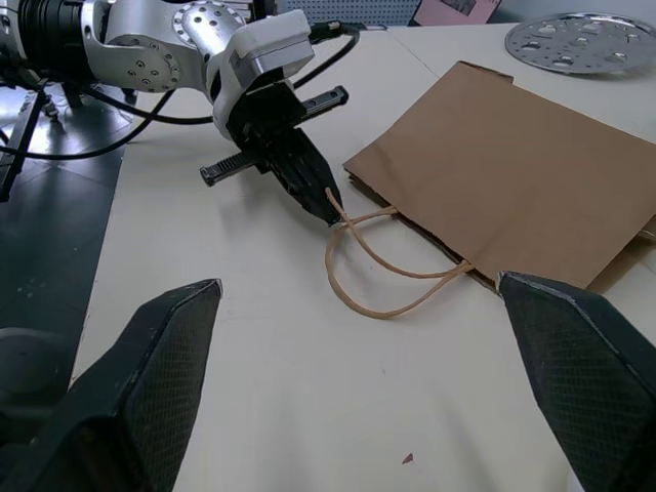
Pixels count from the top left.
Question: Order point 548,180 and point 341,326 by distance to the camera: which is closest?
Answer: point 341,326

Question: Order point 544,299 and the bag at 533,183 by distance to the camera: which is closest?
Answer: point 544,299

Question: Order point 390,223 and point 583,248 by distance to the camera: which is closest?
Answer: point 583,248

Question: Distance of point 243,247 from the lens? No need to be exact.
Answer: 321 millimetres

